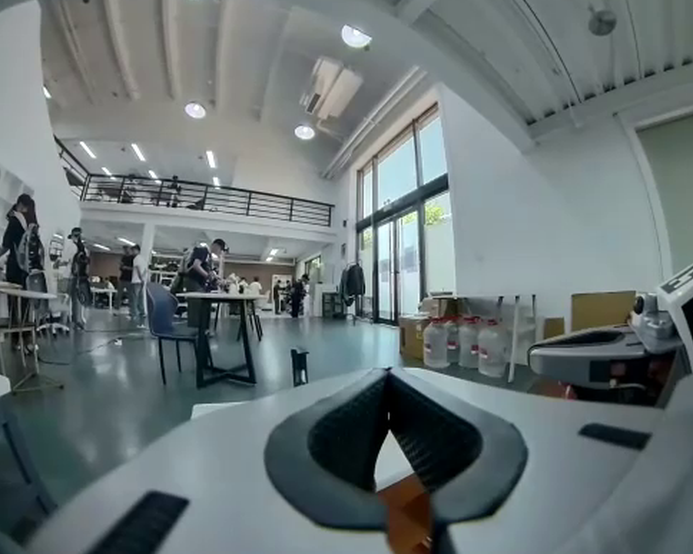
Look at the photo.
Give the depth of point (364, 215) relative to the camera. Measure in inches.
221 inches
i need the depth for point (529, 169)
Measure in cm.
167 centimeters
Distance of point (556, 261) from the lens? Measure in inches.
59 inches
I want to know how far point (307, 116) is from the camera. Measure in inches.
206 inches
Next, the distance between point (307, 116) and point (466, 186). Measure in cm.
516 centimeters
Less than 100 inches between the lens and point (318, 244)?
no
